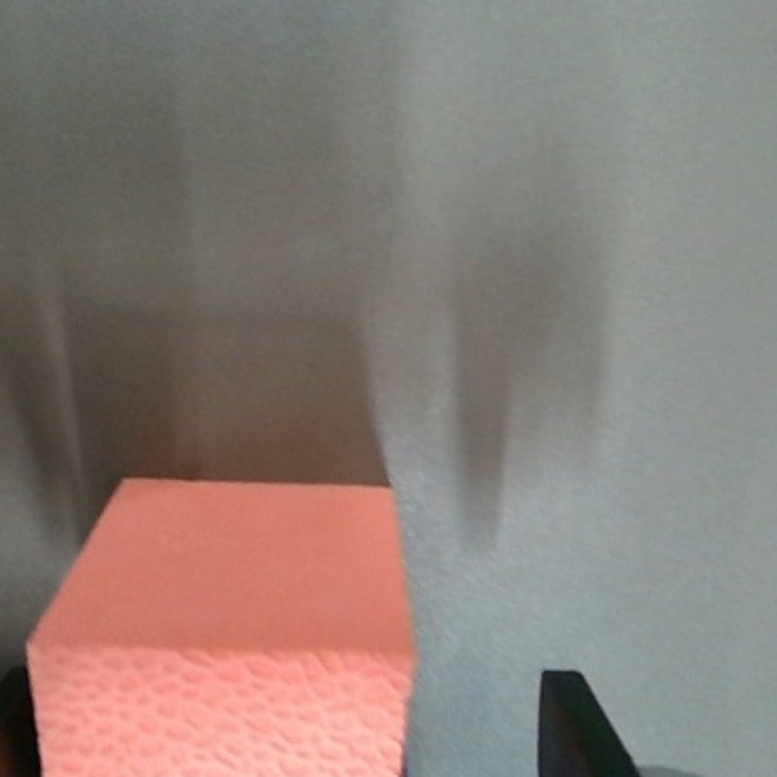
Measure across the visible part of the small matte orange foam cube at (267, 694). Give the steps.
Physical size: about 5.5 cm
Edge pixels: (32, 694), (408, 694)
Apparent size = 408 - 32 = 376 px
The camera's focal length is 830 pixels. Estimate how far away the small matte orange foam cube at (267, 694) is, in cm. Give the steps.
Depth = focal length * physical size / apparent size = 830 * 5.5 / 376 = 12.1 cm
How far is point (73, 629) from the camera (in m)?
0.123
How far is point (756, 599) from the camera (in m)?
0.192
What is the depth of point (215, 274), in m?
0.166
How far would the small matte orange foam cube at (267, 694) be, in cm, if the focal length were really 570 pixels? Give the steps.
Depth = focal length * physical size / apparent size = 570 * 5.5 / 376 = 8.3 cm
